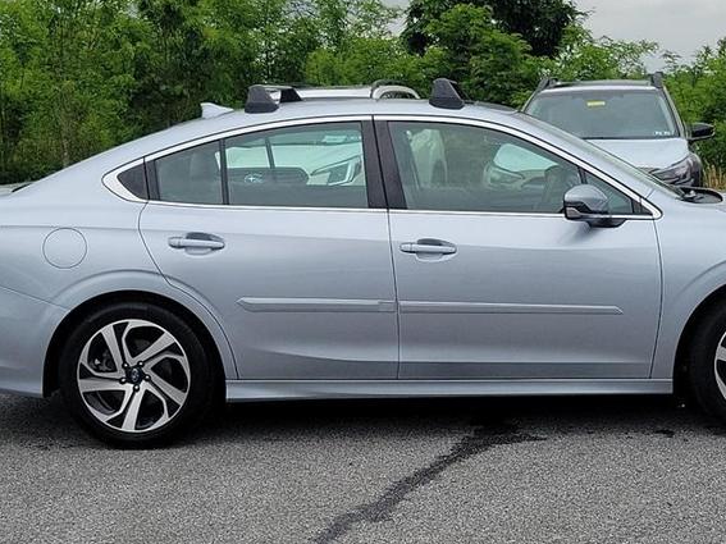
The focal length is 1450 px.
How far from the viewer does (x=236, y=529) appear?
5506mm

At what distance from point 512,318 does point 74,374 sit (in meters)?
2.07

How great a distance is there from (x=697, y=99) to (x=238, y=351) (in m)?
18.2

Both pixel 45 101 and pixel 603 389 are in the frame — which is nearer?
pixel 603 389

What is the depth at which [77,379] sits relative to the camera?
6881 mm

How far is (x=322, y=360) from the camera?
22.5ft

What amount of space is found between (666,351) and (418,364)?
3.84 ft

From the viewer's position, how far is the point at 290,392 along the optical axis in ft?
22.7

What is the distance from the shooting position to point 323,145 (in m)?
7.00

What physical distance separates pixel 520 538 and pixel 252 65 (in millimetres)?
22751

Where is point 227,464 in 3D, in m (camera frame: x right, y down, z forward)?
(-0.61, 0.87, 6.59)

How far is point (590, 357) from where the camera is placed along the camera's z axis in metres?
6.73

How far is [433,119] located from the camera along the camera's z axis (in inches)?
277

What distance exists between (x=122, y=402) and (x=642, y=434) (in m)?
2.47

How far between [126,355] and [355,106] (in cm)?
164

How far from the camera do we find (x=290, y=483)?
6.19m

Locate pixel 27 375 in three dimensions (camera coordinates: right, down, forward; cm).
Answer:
(-158, 49, 693)

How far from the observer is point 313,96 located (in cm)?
1269

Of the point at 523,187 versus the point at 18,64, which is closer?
the point at 523,187

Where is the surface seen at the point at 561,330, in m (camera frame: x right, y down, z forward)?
(0.92, 0.27, 6.70)

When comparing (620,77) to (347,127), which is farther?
(620,77)
